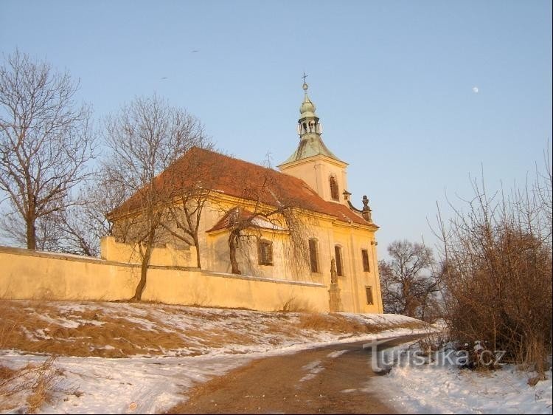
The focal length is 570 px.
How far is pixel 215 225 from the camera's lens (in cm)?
3519

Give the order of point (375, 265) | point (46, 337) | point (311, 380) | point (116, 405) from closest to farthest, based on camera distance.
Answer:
point (116, 405) → point (311, 380) → point (46, 337) → point (375, 265)

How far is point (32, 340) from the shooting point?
48.2ft

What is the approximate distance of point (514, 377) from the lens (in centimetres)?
948

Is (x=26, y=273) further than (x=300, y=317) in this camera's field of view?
No

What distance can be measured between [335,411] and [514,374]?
3508 mm

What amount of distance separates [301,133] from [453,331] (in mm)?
44611

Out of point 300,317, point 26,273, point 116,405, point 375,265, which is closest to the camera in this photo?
point 116,405

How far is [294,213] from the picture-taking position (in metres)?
31.8

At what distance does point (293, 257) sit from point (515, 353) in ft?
76.0

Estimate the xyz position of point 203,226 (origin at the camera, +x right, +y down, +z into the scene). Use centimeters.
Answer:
(-440, 114, 3481)

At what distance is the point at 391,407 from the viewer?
8141 millimetres

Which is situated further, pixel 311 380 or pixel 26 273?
pixel 26 273

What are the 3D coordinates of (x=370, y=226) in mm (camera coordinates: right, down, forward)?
(8336, 1667, 50969)

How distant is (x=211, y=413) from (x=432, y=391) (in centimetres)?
366

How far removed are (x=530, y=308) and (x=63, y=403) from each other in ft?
26.3

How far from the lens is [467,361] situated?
11.0m

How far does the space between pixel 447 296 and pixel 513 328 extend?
194cm

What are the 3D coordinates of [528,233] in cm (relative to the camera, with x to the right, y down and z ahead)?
(482, 50, 1099)

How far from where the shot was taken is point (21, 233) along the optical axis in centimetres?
4172

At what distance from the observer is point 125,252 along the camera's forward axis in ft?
88.7

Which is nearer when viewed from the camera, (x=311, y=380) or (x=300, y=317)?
(x=311, y=380)

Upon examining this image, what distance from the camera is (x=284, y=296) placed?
104ft
